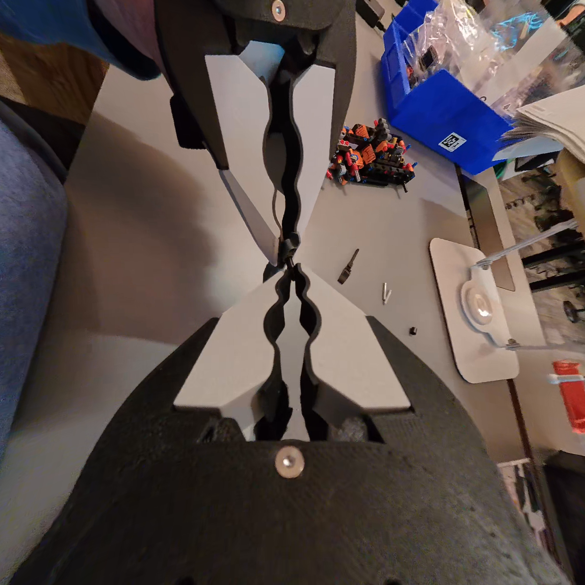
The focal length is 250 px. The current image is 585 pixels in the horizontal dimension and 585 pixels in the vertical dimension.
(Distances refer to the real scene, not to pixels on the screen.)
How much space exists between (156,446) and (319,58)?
0.163m

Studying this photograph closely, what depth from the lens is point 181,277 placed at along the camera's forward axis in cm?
21.2

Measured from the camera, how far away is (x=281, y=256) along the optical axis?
0.156 m

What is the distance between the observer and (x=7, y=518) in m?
0.134

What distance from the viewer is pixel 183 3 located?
88 mm

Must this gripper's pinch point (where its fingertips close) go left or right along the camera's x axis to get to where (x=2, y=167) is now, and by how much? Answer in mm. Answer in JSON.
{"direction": "left", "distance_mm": 161}

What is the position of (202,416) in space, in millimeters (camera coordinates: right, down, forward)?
(-23, 31, 61)

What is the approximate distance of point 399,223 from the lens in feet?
1.237

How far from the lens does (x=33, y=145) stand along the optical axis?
201 mm

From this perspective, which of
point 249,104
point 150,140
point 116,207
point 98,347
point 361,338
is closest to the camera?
point 361,338

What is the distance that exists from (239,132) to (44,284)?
0.150m

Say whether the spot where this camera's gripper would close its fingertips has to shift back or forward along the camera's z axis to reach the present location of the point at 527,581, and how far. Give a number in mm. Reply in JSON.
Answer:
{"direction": "back", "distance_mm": 116}

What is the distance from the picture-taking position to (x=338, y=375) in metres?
0.072

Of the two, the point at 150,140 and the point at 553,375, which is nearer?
the point at 150,140

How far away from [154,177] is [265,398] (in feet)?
0.783

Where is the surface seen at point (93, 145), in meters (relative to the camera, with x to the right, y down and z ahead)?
(-0.170, -0.126, 0.210)

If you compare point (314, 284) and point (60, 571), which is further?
point (314, 284)

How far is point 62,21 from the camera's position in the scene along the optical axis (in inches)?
5.57

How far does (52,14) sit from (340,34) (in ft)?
0.542

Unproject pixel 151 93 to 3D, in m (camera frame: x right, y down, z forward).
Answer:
(-0.143, -0.201, 0.249)

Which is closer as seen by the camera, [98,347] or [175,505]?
[175,505]

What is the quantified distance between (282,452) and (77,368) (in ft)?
0.600

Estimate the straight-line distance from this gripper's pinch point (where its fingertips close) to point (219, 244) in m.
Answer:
0.114

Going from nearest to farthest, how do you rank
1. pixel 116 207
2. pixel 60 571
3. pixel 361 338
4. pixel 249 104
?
1. pixel 60 571
2. pixel 361 338
3. pixel 249 104
4. pixel 116 207

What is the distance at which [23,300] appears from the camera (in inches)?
5.17

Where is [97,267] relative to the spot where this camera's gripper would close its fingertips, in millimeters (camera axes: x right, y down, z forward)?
(-148, -4, 34)

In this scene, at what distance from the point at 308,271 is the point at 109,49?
0.604ft
